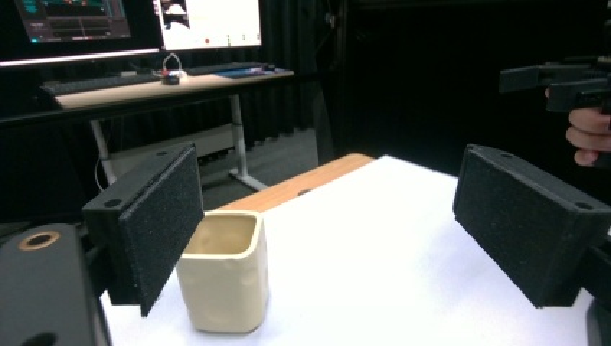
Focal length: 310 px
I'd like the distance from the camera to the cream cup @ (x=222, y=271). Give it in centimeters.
28.8 centimeters
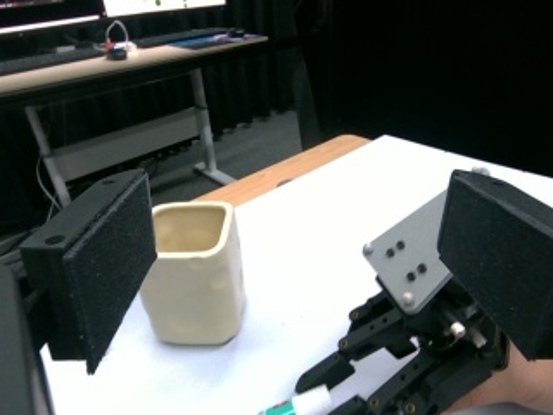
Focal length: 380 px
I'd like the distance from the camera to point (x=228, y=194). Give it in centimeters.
61.8 centimeters
